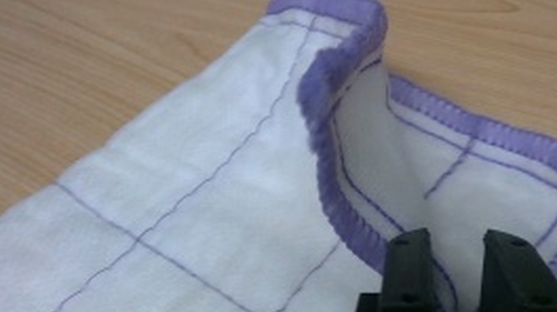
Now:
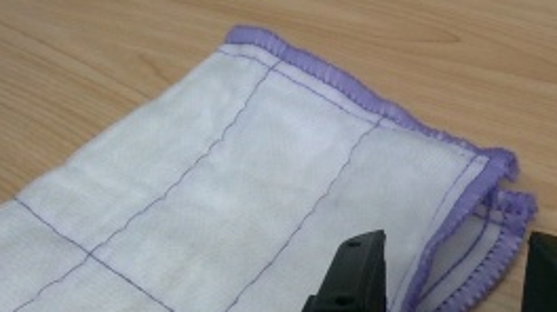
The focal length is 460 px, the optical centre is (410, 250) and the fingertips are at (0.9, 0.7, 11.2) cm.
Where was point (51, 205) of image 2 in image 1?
[94, 189]
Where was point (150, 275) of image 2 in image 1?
[205, 260]
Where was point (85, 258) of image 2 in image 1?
[133, 244]
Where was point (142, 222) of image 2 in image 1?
[191, 204]
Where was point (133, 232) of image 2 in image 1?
[183, 216]
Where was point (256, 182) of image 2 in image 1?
[311, 160]
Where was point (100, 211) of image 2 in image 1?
[146, 194]
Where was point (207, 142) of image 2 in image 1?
[255, 119]
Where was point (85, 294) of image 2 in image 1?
[136, 282]
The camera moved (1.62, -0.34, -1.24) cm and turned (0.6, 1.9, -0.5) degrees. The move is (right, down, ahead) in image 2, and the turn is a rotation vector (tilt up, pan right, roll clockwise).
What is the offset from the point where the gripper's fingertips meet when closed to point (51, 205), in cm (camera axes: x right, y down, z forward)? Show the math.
Same point in image 1: (94, 189)
Lens distortion: small
Without the rotation = (94, 189) rotated by (-0.6, -1.9, 0.5) degrees = (72, 190)
Disparity in x = 72 − 51 = 21 px
Pixels from centre = 72 − 410 = -338 px
Depth = (focal length × move right − pixels from centre × move ahead) ÷ disparity = (460 × 1.62 − (-338) × (-1.24)) ÷ 21 = (745.2 − 419.12) ÷ 21 = 326.08 ÷ 21 = 15.5 cm
Right of the camera = (x − centre x) × depth ÷ focal length = (51 − 410) × 15.5 ÷ 460 = -12.1 cm
Down from the camera = (y − centre y) × depth ÷ focal length = (205 − 250) × 15.5 ÷ 460 = -1.5 cm
From the fingertips = (right, down, depth) − fingertips = (-12.1, -1.5, 15.5) − (0.9, 0.7, 11.2) = (-13.0, -2.2, 4.3) cm
If I closed now, would that point be between the fingertips? no
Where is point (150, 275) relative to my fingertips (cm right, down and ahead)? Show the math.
Same point in image 1: (205, 260)
Lens distortion: small
Without the rotation = (205, 260) rotated by (-0.6, -1.9, 0.5) degrees = (186, 263)
Disparity in x = 186 − 150 = 36 px
Pixels from centre = 186 − 410 = -224 px
Depth = (focal length × move right − pixels from centre × move ahead) ÷ disparity = (460 × 1.62 − (-224) × (-1.24)) ÷ 36 = (745.2 − 277.76) ÷ 36 = 467.44 ÷ 36 = 13.0 cm
Right of the camera = (x − centre x) × depth ÷ focal length = (150 − 410) × 13.0 ÷ 460 = -7.3 cm
Down from the camera = (y − centre y) × depth ÷ focal length = (275 − 250) × 13.0 ÷ 460 = 0.7 cm
From the fingertips = (right, down, depth) − fingertips = (-7.3, 0.7, 13.0) − (0.9, 0.7, 11.2) = (-8.2, 0.0, 1.8) cm
If I closed now, would that point be between the fingertips? no
